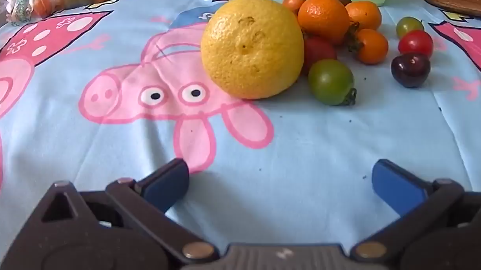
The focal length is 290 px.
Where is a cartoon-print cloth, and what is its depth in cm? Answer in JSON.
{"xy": [90, 96], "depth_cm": 19.3}
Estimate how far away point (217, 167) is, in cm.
15.1
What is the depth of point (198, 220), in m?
0.127
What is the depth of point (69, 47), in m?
0.260
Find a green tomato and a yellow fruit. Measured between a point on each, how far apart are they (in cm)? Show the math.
Green tomato: pixel (330, 79), depth ≈ 17.9 cm
Yellow fruit: pixel (252, 44), depth ≈ 16.3 cm
Gap in the image plane ≈ 5.0 cm
Depth gap = 17.9 - 16.3 = 1.6 cm
Distance = √(gap in the image plane² + depth gap²) = √(5.0² + 1.6²) = 5.2 cm
